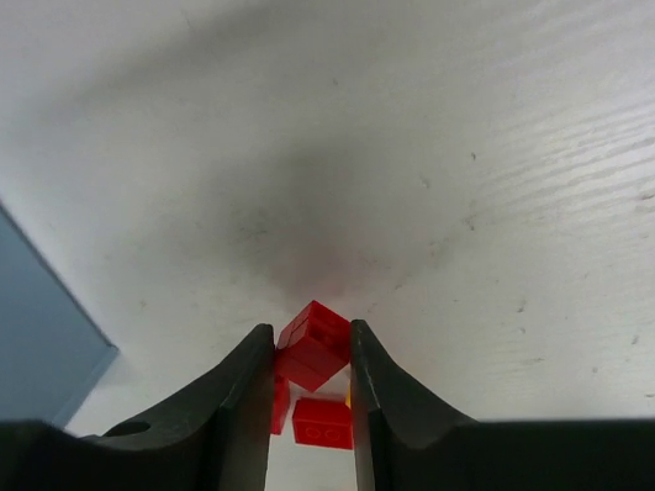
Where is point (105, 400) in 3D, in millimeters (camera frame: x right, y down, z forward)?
(-101, 70, 217)

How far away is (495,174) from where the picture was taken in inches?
5.18

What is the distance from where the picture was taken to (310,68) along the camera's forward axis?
0.412 ft

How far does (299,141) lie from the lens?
136 millimetres

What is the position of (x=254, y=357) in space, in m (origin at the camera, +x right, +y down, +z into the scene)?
(-0.017, 0.025, 0.110)

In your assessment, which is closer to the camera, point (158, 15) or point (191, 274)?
point (158, 15)

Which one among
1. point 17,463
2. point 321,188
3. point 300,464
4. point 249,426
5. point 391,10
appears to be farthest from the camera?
point 300,464

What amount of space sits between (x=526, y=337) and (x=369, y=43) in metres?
0.10

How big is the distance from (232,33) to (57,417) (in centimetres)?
13.9

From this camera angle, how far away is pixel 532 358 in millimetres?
162

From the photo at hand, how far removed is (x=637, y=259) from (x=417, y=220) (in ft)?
0.21

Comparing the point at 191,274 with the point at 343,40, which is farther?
the point at 191,274

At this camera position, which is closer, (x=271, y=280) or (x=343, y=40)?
(x=343, y=40)

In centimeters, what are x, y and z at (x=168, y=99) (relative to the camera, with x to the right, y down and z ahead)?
(-4.4, -4.0, 13.6)

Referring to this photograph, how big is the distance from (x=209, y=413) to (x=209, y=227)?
87mm

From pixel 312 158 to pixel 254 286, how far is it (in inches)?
2.05

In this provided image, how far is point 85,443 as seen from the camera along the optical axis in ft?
0.13

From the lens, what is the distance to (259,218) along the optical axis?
0.15 meters

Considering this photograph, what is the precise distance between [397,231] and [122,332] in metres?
0.12

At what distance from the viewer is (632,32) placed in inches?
4.30

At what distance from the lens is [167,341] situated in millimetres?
189

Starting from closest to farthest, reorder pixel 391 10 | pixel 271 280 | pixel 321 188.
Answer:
pixel 391 10
pixel 321 188
pixel 271 280

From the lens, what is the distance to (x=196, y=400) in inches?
3.40
